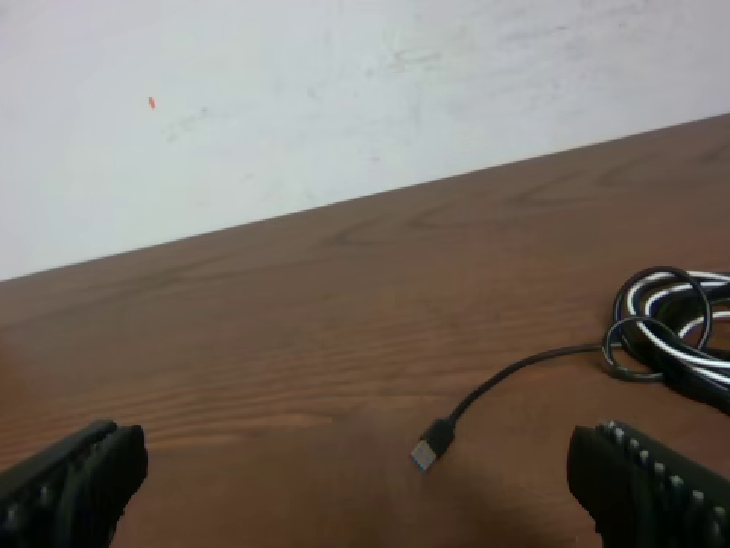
<question>what is the distance from camera to the spot at pixel (64, 131) minus the distance to the spot at pixel (418, 376)
Answer in a sentence.</question>
<answer>It's 213 mm deeper.</answer>
<question>Say how far the spot at pixel (99, 291) is from the spot at pixel (418, 376). Tell me briefly.</question>
<answer>roughly 402 mm</answer>
<question>At what distance from the camera does the spot at pixel (466, 183) appear? Answer in a sentence.</question>
<answer>The camera is 579 mm from the spot at pixel (466, 183).</answer>
<question>Where along the depth axis is the spot at pixel (96, 501), counting from the camera? Answer in a sentence.</question>
<answer>The spot at pixel (96, 501) sits about 83 mm away.</answer>
